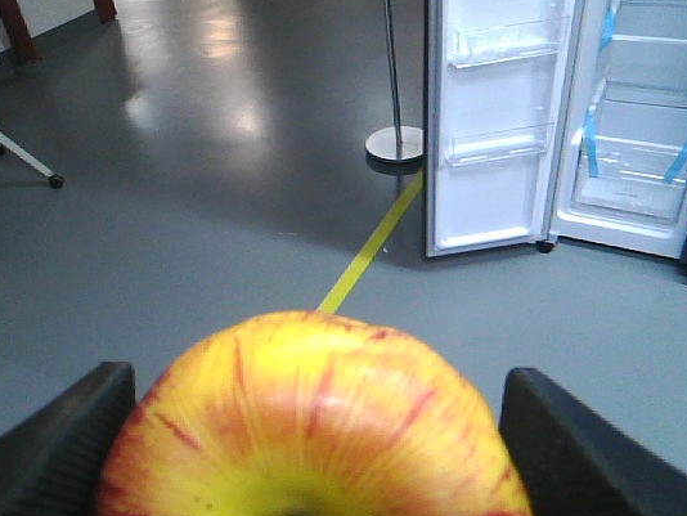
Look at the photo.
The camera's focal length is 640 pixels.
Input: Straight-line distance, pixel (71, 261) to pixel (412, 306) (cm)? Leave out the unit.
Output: 117
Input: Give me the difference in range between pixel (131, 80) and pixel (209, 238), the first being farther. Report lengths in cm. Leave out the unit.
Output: 120
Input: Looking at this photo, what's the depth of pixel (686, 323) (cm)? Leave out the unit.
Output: 170
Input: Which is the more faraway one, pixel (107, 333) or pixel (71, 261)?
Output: pixel (71, 261)
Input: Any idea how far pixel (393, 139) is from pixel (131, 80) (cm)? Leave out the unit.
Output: 164
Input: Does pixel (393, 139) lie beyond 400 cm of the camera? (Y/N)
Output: N
